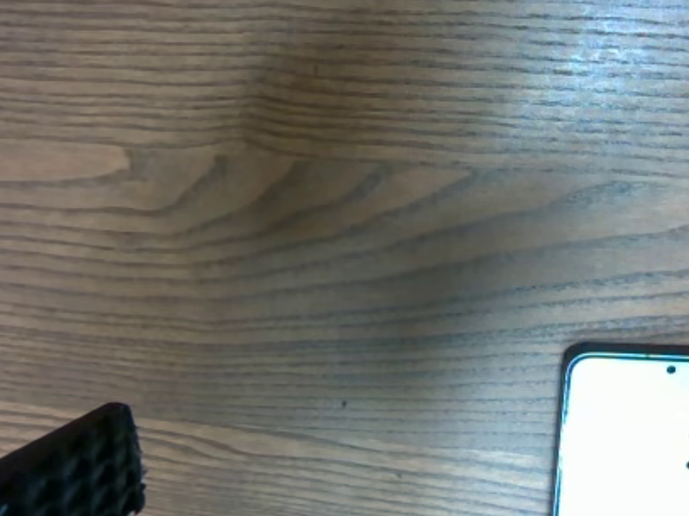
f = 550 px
Prompt: how far is the phone at <644, 389> away from the gripper tips
Response: around 0.151 m

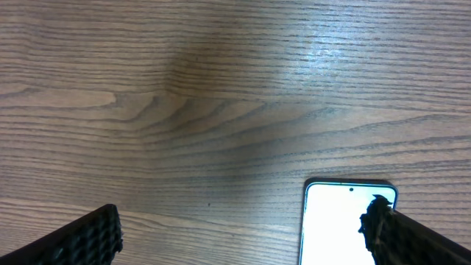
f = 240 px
Prompt: how far is the phone at <337, 198> away from the gripper tips
Response: around 0.150 m

